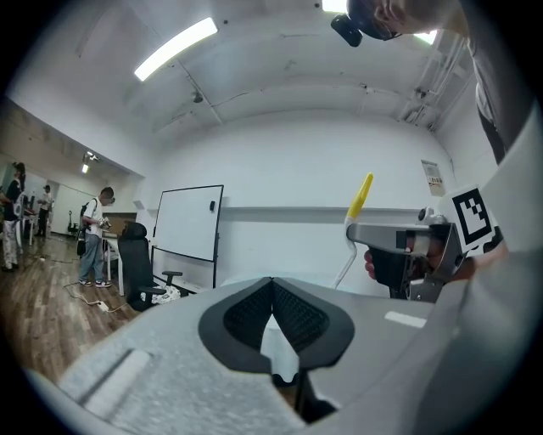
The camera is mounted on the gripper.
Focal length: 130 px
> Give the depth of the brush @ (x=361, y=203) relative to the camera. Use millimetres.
163 mm
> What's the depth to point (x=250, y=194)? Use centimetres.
157.5 cm
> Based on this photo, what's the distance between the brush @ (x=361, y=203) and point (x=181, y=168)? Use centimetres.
274.0 cm
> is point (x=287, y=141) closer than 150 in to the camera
Yep
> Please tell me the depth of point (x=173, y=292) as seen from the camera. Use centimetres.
106.7 cm
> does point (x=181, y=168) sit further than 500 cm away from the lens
Nope
